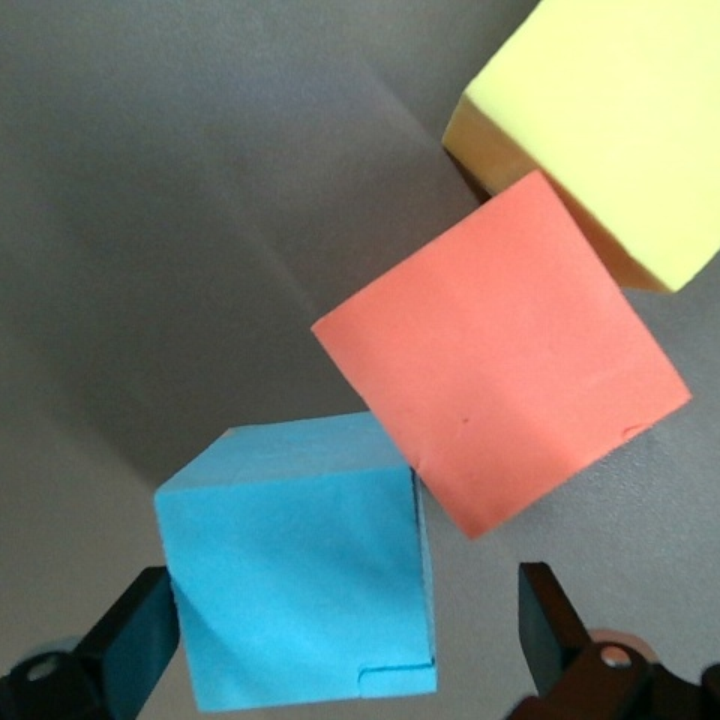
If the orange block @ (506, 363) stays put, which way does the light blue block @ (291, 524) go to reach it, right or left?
Right
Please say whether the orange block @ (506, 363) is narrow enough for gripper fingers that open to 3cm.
No
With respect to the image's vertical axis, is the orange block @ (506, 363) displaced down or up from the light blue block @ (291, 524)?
Up
